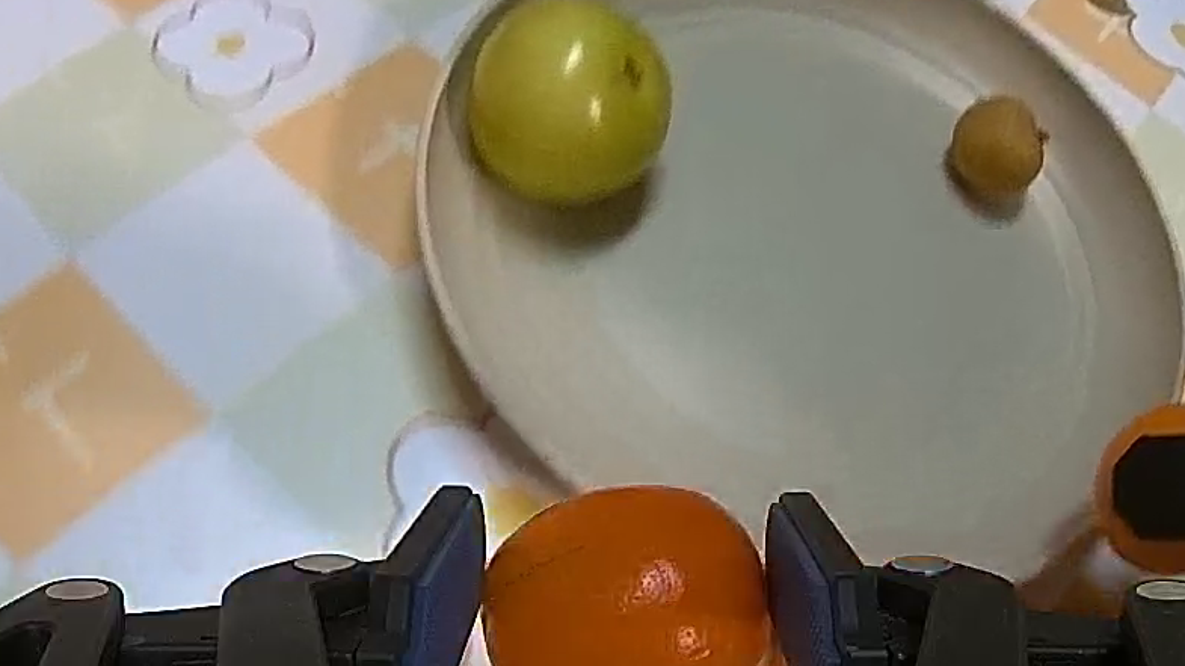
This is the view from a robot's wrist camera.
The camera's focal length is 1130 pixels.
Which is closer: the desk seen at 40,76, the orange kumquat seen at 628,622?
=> The orange kumquat.
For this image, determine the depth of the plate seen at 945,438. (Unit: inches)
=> ~10.2 in.
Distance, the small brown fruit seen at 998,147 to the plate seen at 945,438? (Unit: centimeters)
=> ~8.3 cm.
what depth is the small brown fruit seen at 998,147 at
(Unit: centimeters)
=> ~29.1 cm.
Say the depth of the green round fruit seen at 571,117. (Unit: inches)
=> ~9.7 in.
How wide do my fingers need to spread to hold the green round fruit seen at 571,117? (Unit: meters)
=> ~0.047 m.
